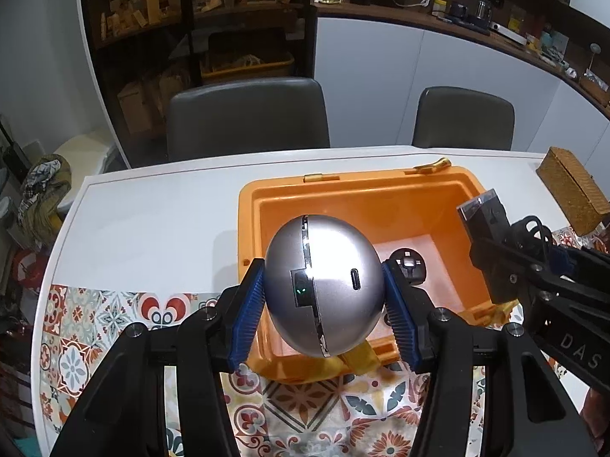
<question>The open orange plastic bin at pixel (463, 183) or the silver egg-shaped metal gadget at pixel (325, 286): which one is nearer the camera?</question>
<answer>The silver egg-shaped metal gadget.</answer>
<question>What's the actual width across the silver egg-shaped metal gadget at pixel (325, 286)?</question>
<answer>51 millimetres.</answer>
